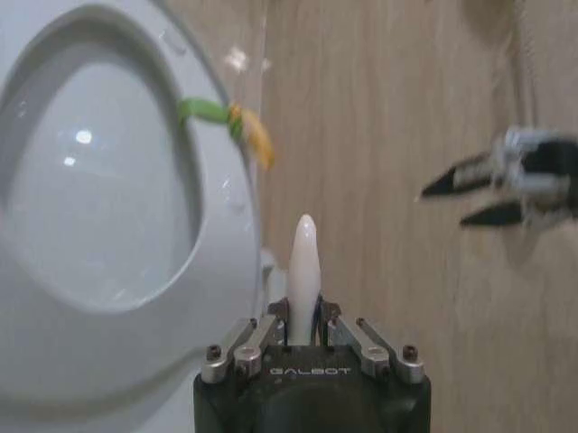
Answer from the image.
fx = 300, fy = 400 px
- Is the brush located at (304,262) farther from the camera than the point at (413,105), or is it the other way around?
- the point at (413,105)
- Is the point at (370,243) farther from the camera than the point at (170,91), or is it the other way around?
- the point at (370,243)
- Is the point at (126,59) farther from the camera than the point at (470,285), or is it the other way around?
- the point at (470,285)
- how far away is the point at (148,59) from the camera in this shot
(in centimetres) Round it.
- 45 centimeters
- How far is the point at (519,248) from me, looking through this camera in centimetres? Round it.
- 47 centimeters
